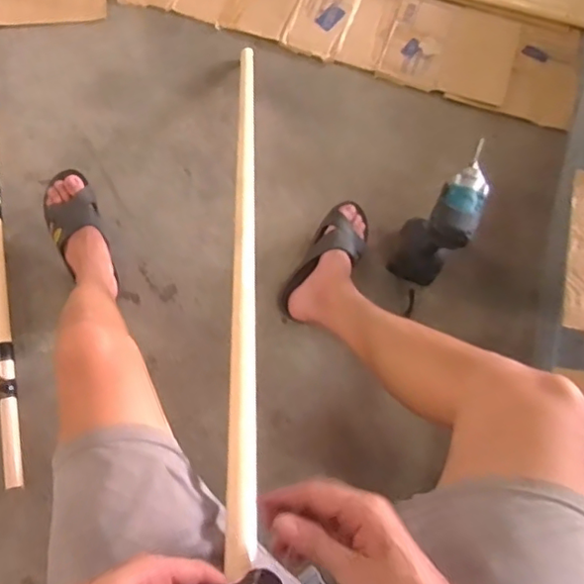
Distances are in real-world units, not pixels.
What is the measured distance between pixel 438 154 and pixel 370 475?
2.117 ft

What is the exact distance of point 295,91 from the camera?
3.935ft

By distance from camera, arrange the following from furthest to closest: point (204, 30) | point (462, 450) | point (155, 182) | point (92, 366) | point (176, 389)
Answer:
point (204, 30) > point (155, 182) > point (176, 389) > point (462, 450) > point (92, 366)

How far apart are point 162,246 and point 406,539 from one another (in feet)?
2.481

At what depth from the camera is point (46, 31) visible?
3.912 feet

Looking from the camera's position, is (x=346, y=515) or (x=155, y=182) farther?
(x=155, y=182)

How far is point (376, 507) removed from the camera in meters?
0.465

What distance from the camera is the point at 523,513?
1.924 feet

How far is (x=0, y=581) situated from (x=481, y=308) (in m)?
0.902

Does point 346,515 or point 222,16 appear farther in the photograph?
point 222,16

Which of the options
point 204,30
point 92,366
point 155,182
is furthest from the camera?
point 204,30

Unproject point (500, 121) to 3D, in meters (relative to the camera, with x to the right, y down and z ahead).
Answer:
(0.418, -0.363, 1.307)

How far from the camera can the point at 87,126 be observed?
1124 millimetres

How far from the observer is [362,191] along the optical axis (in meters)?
1.210

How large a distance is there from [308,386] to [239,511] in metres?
0.495

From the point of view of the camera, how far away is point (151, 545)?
1.605 feet

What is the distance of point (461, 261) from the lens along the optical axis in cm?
113.6

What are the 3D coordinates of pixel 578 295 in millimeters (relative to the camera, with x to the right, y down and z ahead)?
(373, -1, 888)

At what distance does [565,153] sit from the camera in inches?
50.35

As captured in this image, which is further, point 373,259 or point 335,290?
point 373,259

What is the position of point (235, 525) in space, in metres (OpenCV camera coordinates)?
(-0.056, 0.204, 0.535)

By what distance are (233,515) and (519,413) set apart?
0.308 m

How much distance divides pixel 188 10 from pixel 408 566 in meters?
1.214
